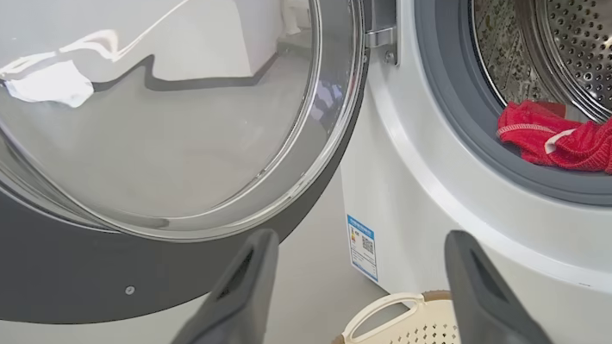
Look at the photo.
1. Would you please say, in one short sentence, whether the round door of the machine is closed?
No, the round door is standing open.
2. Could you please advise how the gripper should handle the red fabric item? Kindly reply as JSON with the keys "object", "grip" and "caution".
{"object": "red fabric item", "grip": "pinch a fold of the fabric gently but firmly", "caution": "avoid snagging it on the rim of the opening"}
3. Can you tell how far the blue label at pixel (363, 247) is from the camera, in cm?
67.1
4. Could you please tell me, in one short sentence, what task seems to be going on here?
The gripper seems to be loading or unloading laundry at a front-loading washing machine.
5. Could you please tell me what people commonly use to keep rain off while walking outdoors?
An umbrella or a raincoat.
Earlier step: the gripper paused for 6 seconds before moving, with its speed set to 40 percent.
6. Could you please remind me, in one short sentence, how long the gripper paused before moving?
The gripper paused for 6 seconds.
